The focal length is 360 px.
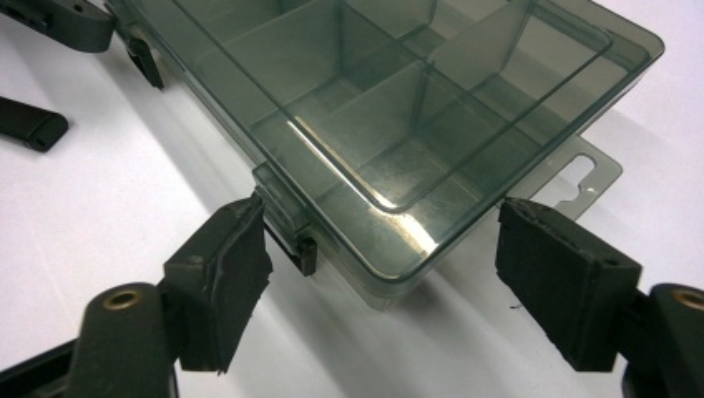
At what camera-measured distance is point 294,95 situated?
0.16 meters

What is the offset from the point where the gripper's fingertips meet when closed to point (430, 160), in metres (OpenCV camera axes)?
(0.024, -0.022, 0.037)

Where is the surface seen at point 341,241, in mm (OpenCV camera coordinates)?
(-2, 11, 89)

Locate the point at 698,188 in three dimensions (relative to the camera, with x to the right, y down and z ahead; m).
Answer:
(0.144, -0.004, 0.149)

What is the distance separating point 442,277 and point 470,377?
33mm

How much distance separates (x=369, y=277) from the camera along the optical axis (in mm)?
86

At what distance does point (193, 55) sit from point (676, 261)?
0.19 metres

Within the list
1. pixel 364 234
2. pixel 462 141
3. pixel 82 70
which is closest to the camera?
pixel 364 234

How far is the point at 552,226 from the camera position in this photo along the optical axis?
0.08m

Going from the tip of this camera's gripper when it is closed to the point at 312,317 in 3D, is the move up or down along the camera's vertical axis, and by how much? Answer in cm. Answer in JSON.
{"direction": "down", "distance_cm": 3.4}

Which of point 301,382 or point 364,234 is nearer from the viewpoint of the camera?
point 364,234

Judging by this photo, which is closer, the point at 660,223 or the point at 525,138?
the point at 525,138

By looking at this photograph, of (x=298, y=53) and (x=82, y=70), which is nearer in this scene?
(x=298, y=53)

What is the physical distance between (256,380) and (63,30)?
152mm

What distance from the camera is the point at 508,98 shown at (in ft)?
0.56

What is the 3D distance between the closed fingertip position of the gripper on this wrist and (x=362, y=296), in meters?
0.03

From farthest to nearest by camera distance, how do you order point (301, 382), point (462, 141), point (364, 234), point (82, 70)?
point (82, 70), point (462, 141), point (301, 382), point (364, 234)

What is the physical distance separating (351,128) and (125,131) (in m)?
0.11

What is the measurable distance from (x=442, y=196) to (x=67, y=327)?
0.13m

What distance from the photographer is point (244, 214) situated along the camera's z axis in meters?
0.08

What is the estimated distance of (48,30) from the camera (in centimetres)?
14.1

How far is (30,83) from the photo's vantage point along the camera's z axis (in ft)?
0.56

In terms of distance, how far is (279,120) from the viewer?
10.6 centimetres

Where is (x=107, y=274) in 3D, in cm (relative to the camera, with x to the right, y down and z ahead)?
(-8.7, 2.7, 12.8)

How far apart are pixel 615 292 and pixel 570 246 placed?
1.0 cm

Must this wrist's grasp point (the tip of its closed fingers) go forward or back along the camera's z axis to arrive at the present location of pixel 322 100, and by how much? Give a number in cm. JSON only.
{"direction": "forward", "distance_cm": 5.5}

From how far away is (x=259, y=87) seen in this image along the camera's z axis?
0.11m
